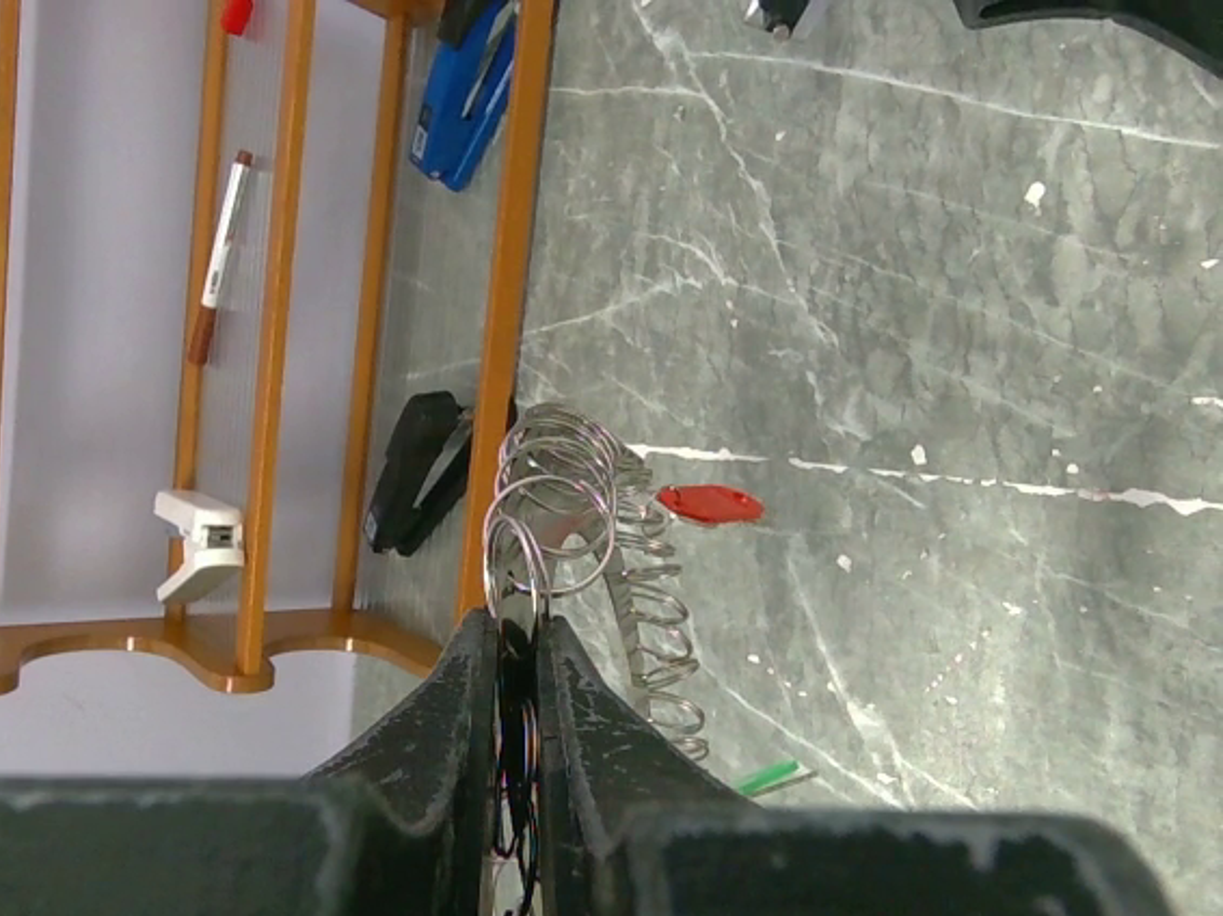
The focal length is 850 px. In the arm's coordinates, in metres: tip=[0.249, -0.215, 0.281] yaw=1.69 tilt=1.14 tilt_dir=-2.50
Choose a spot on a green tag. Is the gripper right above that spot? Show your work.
Green tag: at (770, 774)
Where the gripper would land: (1056, 587)
Gap right in the picture ~ -0.130 m
Gap up in the picture ~ -0.097 m
Picture right, in the arm's axes = (cos(yaw), sin(yaw)) = (cos(1.69), sin(1.69)) = (-0.119, 0.993)
Picture up, in the arm's axes = (-sin(yaw), cos(yaw)) = (-0.993, -0.119)
Move = gap right * picture right + gap up * picture up = -0.130 * (-0.119, 0.993) + (-0.097) * (-0.993, -0.119) = (0.112, -0.118) m
New position = tip + move = (0.249, -0.215) + (0.112, -0.118) = (0.361, -0.333) m
Length of the move = sqrt(0.112**2 + (-0.118)**2) = 0.163 m
Lined up (within 0.02 m)? 0.163 >= 0.02, so no
